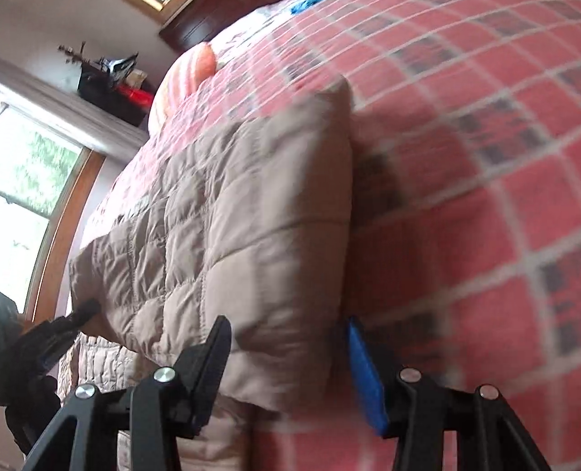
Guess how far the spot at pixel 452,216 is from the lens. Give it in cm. 12.9 cm
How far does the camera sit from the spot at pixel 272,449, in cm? 13.8 cm
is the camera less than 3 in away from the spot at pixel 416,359 no
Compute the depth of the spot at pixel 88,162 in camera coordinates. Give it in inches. 66.1 in
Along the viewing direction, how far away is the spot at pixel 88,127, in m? 1.583 m
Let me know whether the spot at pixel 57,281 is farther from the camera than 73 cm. yes
